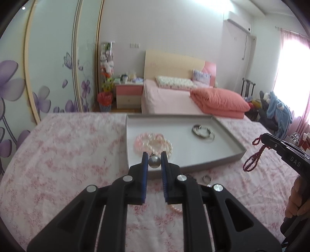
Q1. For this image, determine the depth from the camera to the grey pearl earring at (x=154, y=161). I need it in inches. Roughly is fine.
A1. 5 inches

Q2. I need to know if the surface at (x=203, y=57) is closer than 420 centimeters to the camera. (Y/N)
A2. Y

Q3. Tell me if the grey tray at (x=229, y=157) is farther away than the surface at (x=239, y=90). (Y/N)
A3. N

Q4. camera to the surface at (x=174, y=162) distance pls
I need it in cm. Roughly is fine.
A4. 27 centimeters

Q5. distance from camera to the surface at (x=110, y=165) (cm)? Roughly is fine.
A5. 24 centimeters

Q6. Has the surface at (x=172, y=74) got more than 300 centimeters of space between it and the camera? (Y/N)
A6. N

